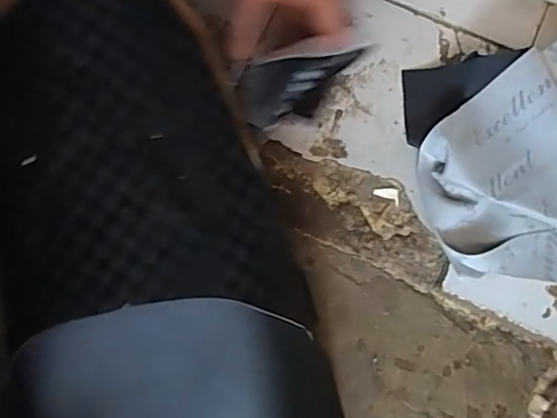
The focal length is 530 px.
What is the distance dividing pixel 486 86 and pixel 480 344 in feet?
0.92

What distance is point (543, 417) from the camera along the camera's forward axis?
0.58 m

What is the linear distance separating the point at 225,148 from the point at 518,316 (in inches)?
14.58

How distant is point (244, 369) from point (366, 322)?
7.45 inches

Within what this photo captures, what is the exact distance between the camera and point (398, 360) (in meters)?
0.58

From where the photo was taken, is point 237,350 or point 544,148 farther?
point 544,148

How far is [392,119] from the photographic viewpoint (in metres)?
0.61

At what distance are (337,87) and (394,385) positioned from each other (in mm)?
336

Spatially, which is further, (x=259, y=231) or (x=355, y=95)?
(x=355, y=95)

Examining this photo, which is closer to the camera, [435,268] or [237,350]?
[237,350]

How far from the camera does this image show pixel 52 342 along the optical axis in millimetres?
416

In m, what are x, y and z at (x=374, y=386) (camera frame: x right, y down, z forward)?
(0.102, 0.189, 0.575)

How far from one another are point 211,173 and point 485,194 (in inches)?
12.00

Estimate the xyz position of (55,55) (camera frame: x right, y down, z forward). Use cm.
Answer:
(-17.7, -12.2, 41.3)

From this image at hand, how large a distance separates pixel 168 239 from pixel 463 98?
37.0 cm

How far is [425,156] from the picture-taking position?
0.59m

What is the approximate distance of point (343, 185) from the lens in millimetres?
609

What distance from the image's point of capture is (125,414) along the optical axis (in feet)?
1.42

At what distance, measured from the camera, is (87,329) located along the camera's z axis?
41.4 cm

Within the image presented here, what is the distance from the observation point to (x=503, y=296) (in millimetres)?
579

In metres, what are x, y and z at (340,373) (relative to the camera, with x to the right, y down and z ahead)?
(0.067, 0.176, 0.576)
